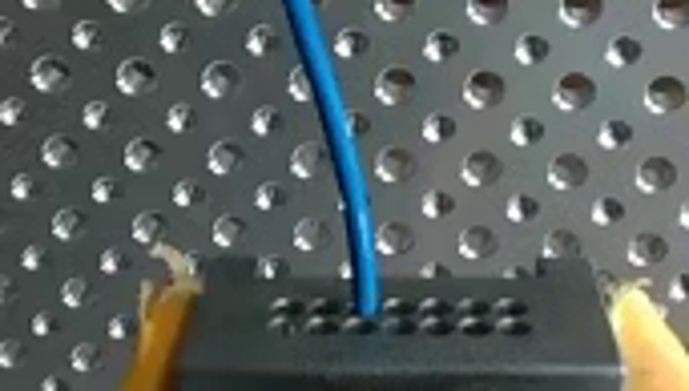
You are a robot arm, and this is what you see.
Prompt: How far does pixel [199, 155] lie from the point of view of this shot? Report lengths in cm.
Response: Approx. 28.8 centimetres.

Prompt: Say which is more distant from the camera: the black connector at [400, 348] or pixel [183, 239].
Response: Pixel [183, 239].

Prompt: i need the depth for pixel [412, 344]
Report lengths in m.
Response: Approx. 0.114 metres.

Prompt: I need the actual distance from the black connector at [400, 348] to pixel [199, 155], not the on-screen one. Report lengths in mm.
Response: Approx. 180 millimetres.

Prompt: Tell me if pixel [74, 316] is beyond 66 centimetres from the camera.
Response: No.

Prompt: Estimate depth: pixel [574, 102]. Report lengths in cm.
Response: Approx. 27.4 centimetres.

